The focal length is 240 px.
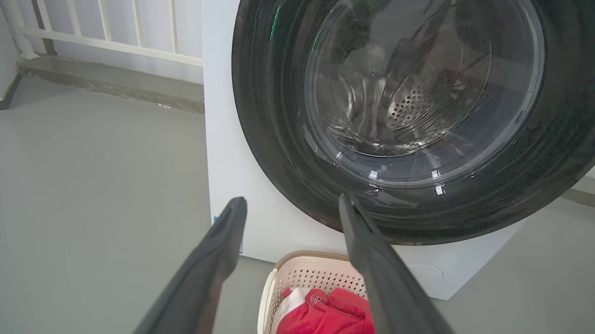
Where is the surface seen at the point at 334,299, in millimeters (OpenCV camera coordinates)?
(71, 254, 460)

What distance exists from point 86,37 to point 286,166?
136.1cm

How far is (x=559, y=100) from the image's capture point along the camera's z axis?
0.854ft

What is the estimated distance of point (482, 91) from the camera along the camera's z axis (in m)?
0.320

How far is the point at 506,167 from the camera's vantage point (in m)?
0.324

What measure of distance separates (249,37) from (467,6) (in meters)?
0.259

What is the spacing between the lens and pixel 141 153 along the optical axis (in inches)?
35.10

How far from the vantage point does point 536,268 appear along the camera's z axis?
69.8 cm

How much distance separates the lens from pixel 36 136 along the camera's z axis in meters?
0.876

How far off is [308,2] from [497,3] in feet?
0.712

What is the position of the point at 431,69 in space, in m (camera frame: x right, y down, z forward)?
(0.184, -0.135, 0.321)

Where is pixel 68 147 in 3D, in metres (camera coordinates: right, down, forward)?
(-0.840, -0.071, 0.853)

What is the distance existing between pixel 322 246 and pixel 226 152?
0.907ft

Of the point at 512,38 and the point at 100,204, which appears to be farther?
the point at 100,204

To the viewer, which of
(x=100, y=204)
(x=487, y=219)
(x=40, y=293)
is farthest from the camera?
(x=100, y=204)

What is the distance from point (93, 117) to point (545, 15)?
1.452 m

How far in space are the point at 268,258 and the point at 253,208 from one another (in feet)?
0.525

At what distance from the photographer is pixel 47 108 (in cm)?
106.3

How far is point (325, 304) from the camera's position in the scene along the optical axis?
1.473 ft

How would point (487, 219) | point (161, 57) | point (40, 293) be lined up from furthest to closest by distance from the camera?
point (161, 57), point (40, 293), point (487, 219)

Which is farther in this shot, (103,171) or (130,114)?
(130,114)

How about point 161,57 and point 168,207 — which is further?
point 161,57

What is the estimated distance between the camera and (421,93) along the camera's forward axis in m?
0.343
